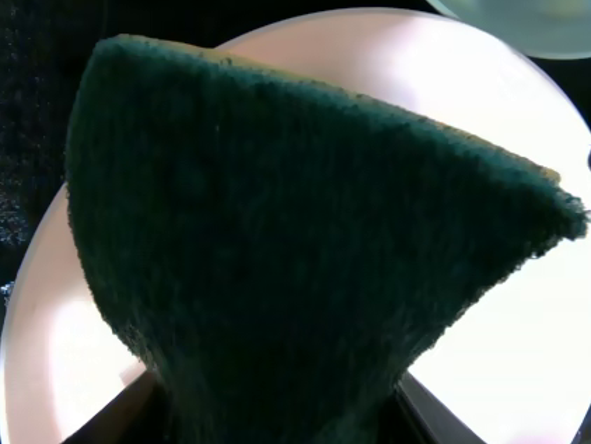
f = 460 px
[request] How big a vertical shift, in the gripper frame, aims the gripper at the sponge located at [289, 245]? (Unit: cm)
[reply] Up 4.3 centimeters.
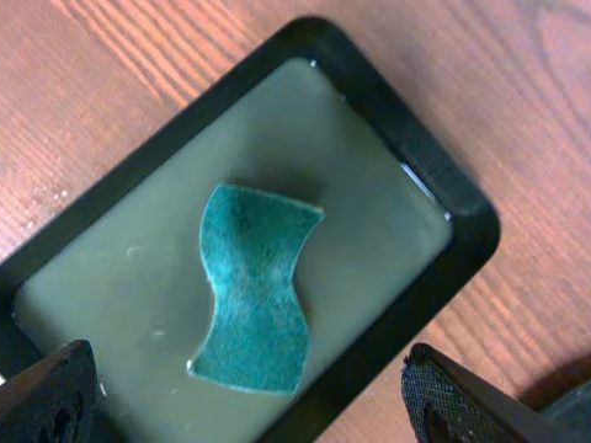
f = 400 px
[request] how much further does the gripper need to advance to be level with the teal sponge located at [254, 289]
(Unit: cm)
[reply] 12.0 centimeters.
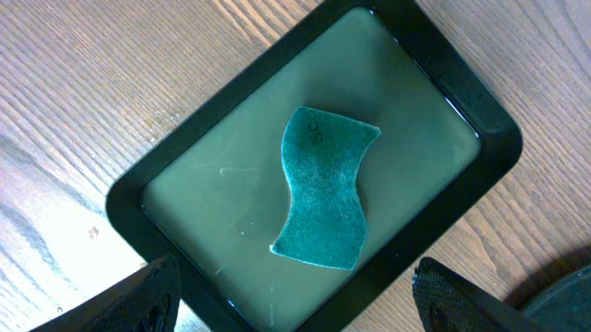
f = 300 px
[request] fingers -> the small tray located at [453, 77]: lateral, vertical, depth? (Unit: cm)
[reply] Right 12.7 centimeters / up 3.0 centimeters / forward 18.0 centimeters.
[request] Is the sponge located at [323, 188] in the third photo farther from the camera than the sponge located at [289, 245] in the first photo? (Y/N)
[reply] Y.
